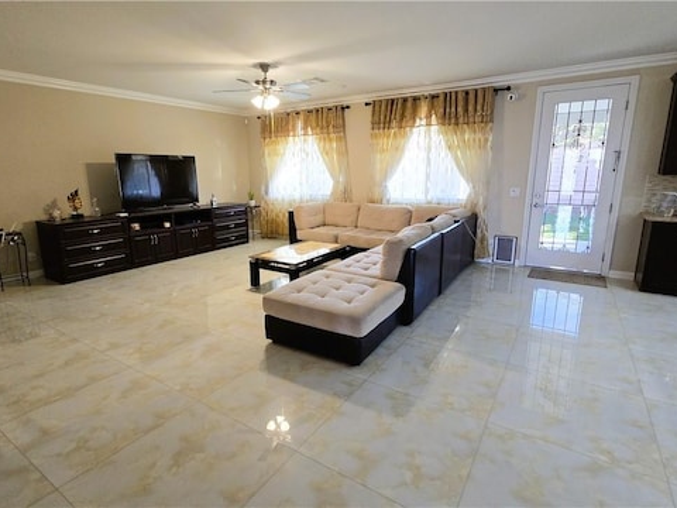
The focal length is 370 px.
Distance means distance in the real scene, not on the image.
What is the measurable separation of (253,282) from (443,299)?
223 centimetres

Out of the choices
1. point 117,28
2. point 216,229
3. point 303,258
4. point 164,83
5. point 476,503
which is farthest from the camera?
point 216,229

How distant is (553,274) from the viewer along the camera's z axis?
199 inches

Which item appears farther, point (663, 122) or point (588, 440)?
point (663, 122)

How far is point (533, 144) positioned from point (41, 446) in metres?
5.85

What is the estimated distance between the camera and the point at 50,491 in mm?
1668

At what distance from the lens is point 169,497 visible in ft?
5.39

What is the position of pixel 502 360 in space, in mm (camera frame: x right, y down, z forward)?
(1232, 803, 2868)

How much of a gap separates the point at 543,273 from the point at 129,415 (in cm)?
502

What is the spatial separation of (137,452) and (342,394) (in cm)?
120

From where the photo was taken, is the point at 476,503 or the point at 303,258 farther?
the point at 303,258

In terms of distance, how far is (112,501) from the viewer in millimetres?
1625

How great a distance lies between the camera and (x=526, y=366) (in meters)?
2.79

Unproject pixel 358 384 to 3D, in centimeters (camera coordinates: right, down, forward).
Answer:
(13, 89, 254)

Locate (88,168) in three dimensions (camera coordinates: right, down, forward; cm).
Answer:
(-372, -127, 539)

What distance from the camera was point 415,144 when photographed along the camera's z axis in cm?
598

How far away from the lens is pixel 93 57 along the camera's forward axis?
3872mm

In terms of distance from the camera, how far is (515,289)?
4.48 metres

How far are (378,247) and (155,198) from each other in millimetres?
3711

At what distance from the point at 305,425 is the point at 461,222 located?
11.8 ft

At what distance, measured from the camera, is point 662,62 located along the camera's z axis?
4.33 m

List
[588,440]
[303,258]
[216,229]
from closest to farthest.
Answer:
[588,440] → [303,258] → [216,229]

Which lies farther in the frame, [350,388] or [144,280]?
[144,280]
